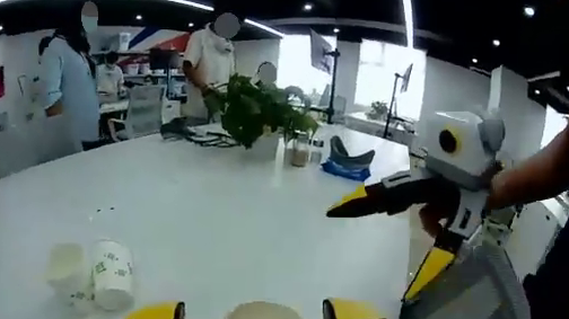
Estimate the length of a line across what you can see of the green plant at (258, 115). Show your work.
Actual span ≈ 24.2 cm
Edges: (236, 139), (283, 90)
Span in pixels = sqrt((283 - 236)^2 + (139 - 90)^2) = 68 px
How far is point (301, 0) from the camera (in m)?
3.514
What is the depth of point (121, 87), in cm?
343.3
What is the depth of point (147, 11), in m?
3.659
